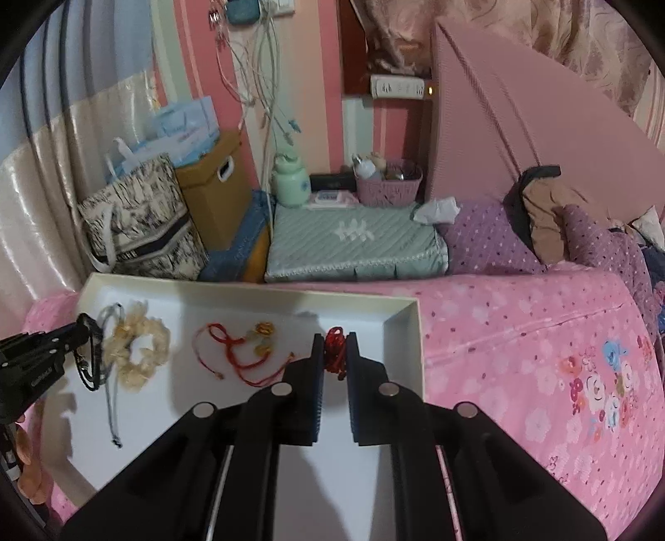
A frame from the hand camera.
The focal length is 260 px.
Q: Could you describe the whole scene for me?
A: A black gripper reaches over a shallow white tray holding a cream scrunchie-like loop, a dark cord and a red cord with gold-coloured pieces. The tray rests on a bed with pink floral bedding. Behind it are a patterned bag, a brown box, a green quilted item, a small basket and some piled clothes, against a striped wall and curtains.
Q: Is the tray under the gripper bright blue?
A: No, it's white.
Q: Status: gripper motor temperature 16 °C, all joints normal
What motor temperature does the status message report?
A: The gripper motor temperature is reported as 16 °C.
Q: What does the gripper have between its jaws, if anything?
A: A small dark red bundled item
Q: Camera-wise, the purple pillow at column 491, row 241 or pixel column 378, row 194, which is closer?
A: The purple pillow at column 491, row 241
